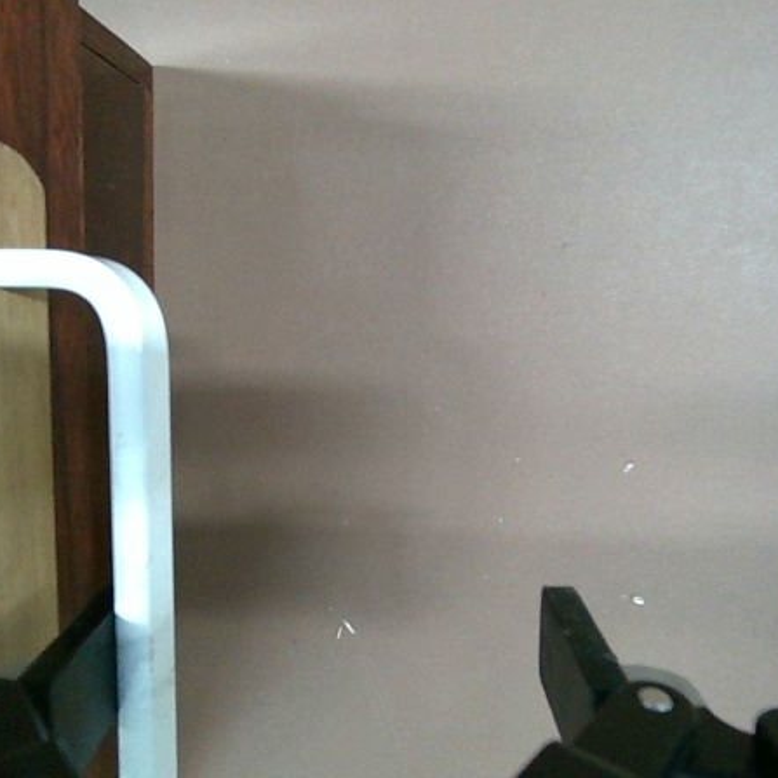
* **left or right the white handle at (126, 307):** Left
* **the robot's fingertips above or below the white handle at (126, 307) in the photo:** Below
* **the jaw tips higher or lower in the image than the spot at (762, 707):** Higher
